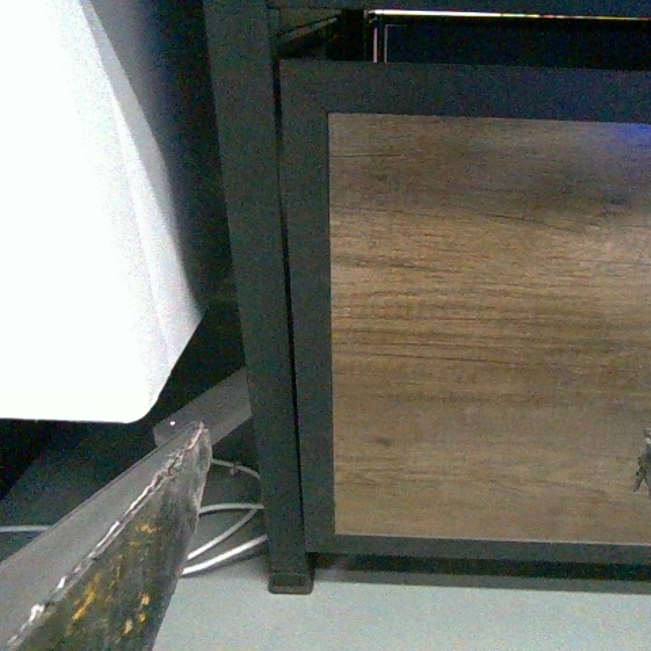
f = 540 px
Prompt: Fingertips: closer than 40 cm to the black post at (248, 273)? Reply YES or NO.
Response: YES

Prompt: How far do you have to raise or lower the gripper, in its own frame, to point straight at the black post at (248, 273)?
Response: down: 8.2 cm

